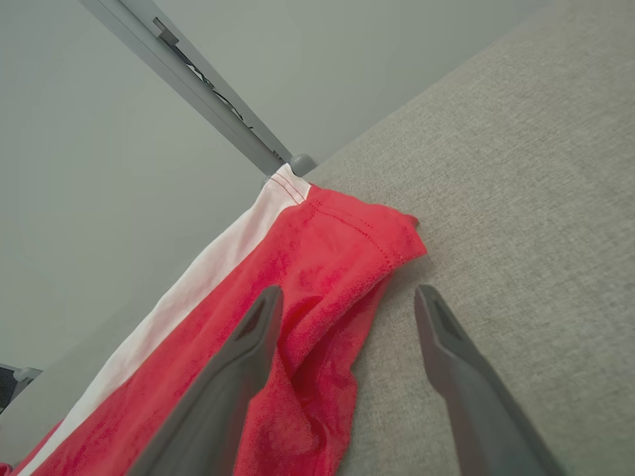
the spot at (372,168) distance to camera: 219 millimetres
the spot at (546,74) vs the spot at (11,281) nearer camera: The spot at (546,74)
the spot at (301,125) distance from viewpoint: 562 millimetres
nearer of the spot at (484,420) and the spot at (366,49): The spot at (484,420)
range to the spot at (217,114): 543 millimetres
line length the spot at (11,281) to the spot at (484,420): 954 millimetres
